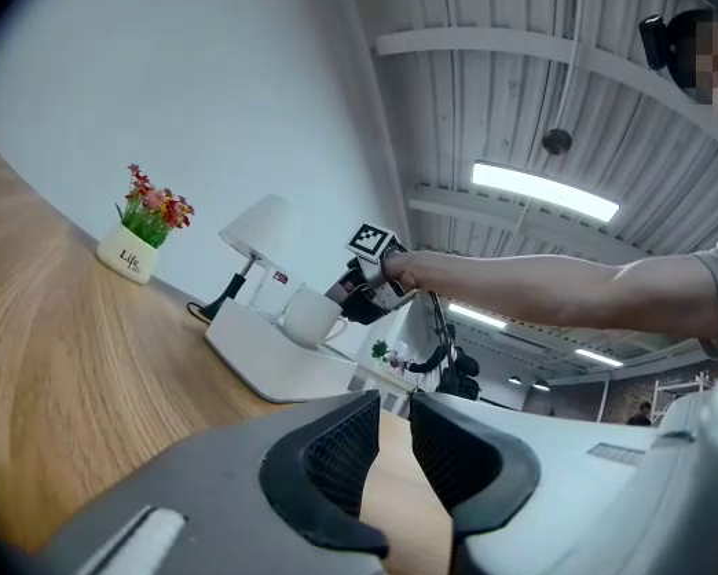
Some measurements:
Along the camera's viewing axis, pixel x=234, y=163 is 34.9 in out.
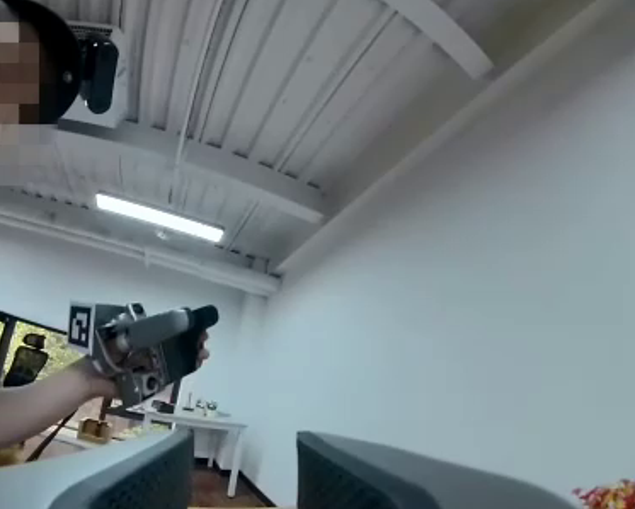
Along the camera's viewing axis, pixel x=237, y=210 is 113.7 in out.
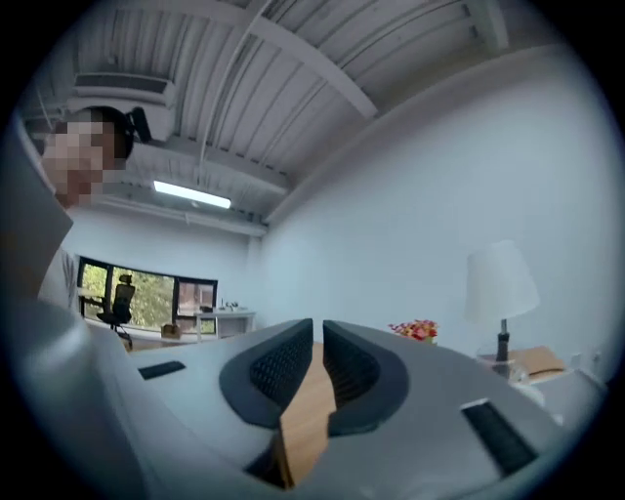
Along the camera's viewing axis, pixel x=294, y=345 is 3.1 in out.
